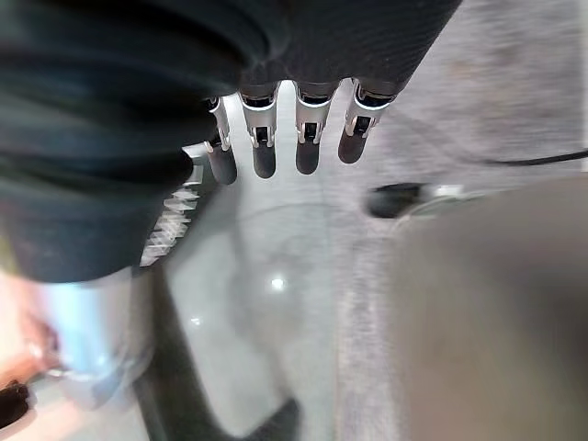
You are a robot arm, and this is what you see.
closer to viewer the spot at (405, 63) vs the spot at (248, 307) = The spot at (405, 63)
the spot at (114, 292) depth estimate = 6.9 cm
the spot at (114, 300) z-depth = 7.0 cm
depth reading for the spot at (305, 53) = 6.8 cm
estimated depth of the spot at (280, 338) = 71.5 cm
